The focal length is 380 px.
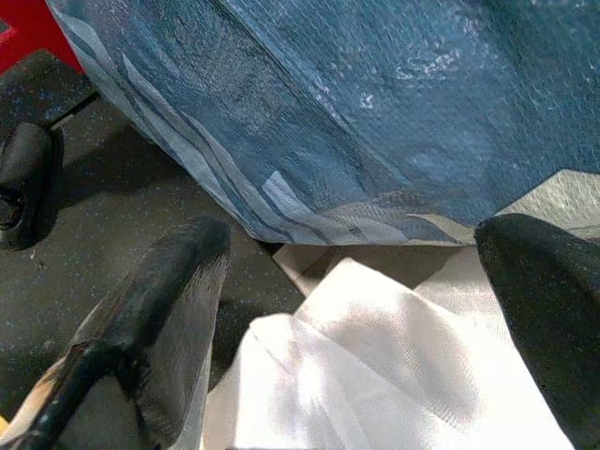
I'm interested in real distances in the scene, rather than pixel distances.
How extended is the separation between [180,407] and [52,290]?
0.607 meters

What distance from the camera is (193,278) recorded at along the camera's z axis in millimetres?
70

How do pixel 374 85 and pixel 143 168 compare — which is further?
pixel 143 168

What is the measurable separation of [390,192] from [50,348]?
597 millimetres

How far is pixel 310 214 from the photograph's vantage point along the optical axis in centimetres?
25.0

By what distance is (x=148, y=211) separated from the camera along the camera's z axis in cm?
58.9

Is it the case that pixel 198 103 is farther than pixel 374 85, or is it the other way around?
pixel 198 103

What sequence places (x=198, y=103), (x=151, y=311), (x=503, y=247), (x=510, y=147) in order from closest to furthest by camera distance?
(x=151, y=311)
(x=503, y=247)
(x=510, y=147)
(x=198, y=103)

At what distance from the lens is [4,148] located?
541mm

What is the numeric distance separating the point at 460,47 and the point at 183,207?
0.535 m

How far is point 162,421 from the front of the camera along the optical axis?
64mm

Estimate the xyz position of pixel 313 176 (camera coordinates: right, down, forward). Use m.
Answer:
(0.007, -0.024, 0.205)

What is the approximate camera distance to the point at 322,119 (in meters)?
0.164

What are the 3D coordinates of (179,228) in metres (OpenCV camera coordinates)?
(-0.027, 0.002, 0.084)

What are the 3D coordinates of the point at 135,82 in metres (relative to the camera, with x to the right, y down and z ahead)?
(-0.120, -0.100, 0.274)

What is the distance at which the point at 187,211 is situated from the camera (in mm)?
596

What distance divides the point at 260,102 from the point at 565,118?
0.123m

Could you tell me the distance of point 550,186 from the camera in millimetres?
128

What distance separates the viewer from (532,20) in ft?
0.324

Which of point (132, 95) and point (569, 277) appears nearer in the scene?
point (569, 277)

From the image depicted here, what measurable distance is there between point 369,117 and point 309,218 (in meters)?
0.124

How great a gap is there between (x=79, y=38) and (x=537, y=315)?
0.346m

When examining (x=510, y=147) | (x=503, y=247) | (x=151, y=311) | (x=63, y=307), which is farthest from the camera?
(x=63, y=307)
